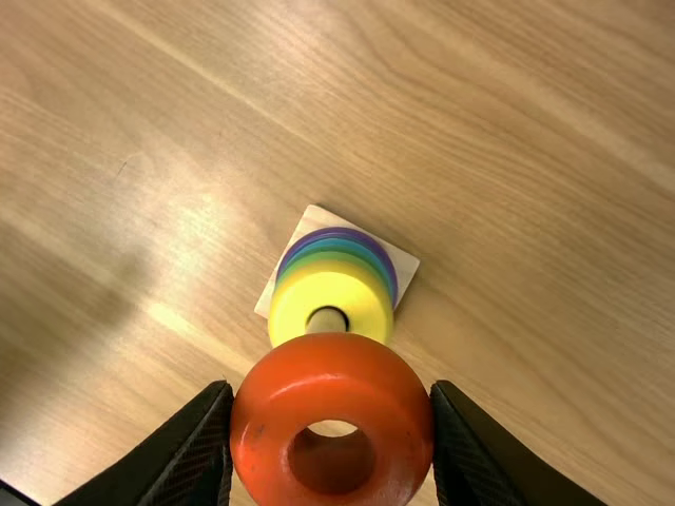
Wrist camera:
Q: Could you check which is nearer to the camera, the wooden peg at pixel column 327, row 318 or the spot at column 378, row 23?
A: wooden peg at pixel column 327, row 318
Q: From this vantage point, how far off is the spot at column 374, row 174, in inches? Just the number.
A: 11.3
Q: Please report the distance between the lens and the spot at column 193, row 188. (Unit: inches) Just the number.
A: 11.5
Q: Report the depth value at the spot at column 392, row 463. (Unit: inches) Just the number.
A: 3.6
